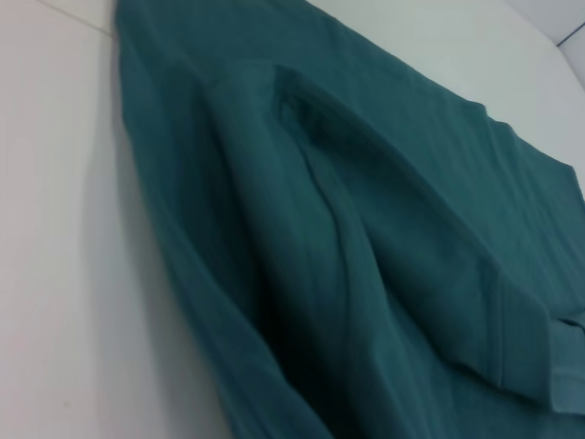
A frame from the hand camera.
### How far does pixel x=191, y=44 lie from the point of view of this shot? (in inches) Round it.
It's about 12 in away.

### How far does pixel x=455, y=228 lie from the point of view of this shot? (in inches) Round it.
It's about 12 in away.

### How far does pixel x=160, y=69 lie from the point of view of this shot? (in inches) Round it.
It's about 11 in away.

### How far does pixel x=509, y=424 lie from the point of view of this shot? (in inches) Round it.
It's about 11 in away.

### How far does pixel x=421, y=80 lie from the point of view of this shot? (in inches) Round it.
It's about 20 in away.

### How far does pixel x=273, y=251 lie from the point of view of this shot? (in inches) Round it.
It's about 9 in away.

